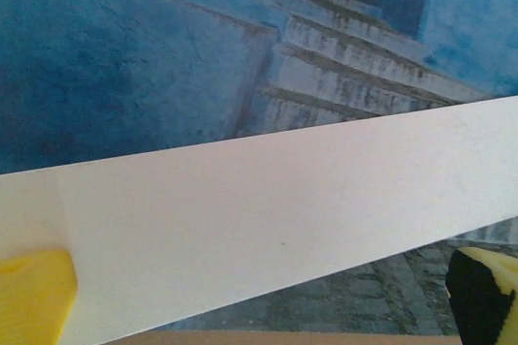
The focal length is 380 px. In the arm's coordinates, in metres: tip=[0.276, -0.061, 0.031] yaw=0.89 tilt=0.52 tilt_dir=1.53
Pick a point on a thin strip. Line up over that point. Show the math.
Thin strip: at (287, 343)
Where the gripper would land: (235, 243)
Error right in the picture ≈ 0.019 m
Error up in the picture ≈ -0.041 m
Picture right, in the arm's axes = (cos(yaw), sin(yaw)) = (cos(0.89), sin(0.89)) = (0.629, 0.777)
Picture up, in the arm's axes = (-sin(yaw), cos(yaw)) = (-0.777, 0.629)
Move = error right × picture right + error up × picture up = 0.019 × (0.629, 0.777) + (-0.041) × (-0.777, 0.629) = (0.044, -0.011) m
Goal = tip + move = (0.276, -0.061) + (0.044, -0.011) = (0.320, -0.072) m
Distance to move = √(0.044² + (-0.011)²) = 0.045 m
Already lined up (within 0.02 m)? 0.045 ≥ 0.02, so no
